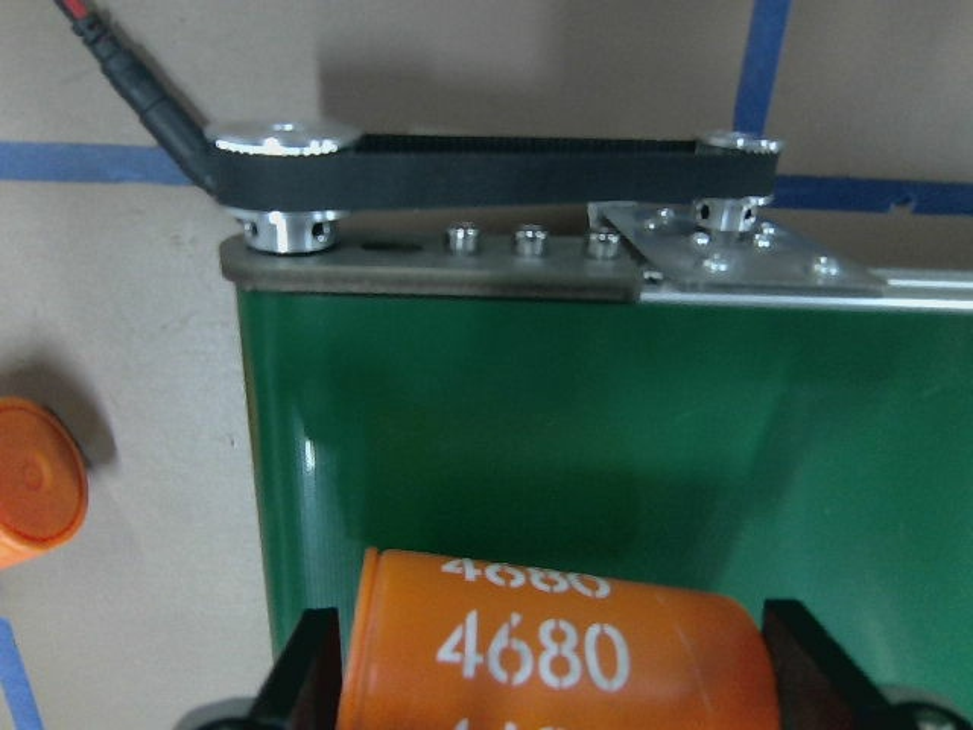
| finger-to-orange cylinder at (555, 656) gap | 0.033 m |
